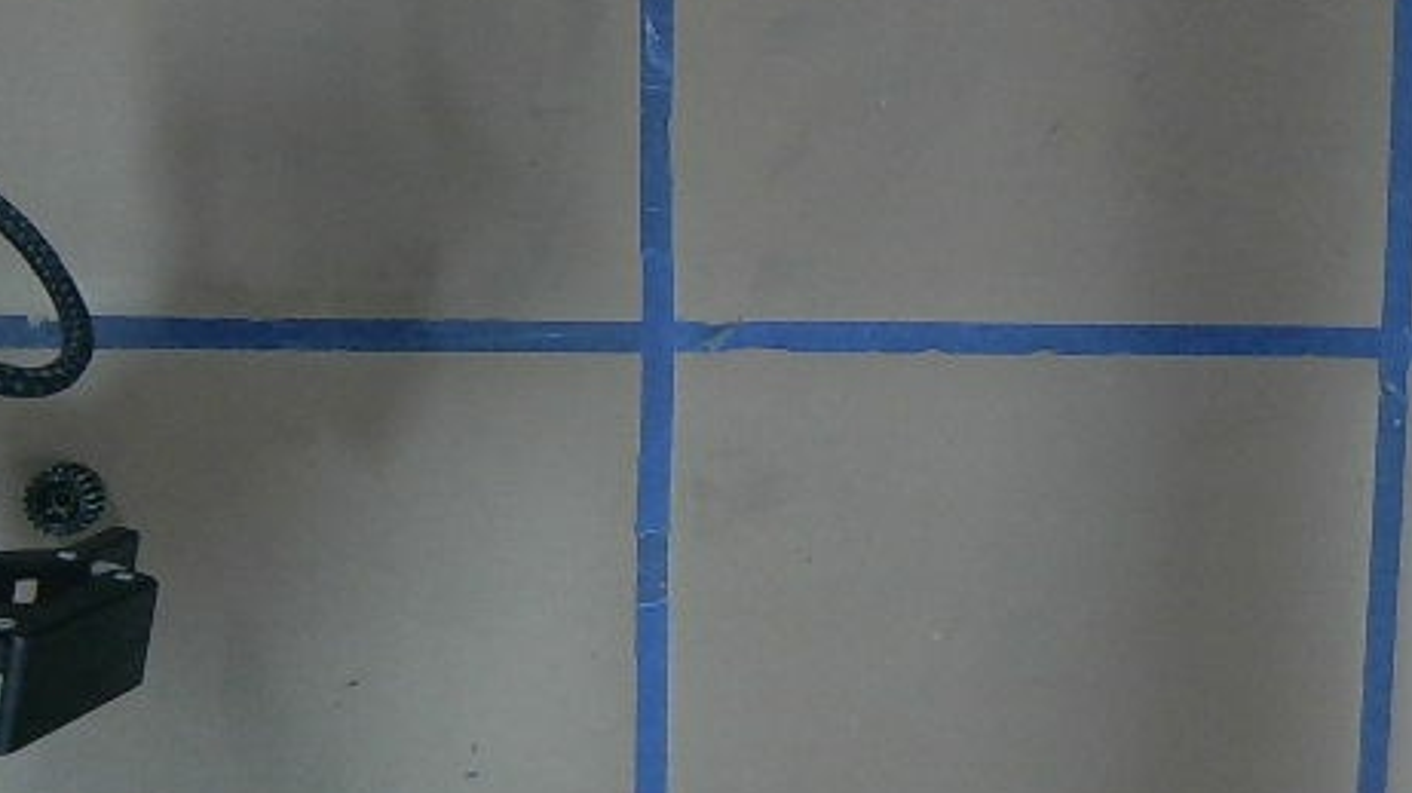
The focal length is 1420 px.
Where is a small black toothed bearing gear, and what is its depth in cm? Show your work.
Location: (62, 497)
Endpoints: (28, 517), (102, 480)
Span in the image = sqrt((102 - 28)^2 + (517 - 480)^2) = 83 px
Actual span ≈ 2.5 cm
Distance from the camera = focal length * actual span / span in the image = 1420 * 2.5 / 83 = 42.8 cm
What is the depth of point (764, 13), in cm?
44.0
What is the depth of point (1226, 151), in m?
0.453
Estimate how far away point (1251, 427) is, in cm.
46.0
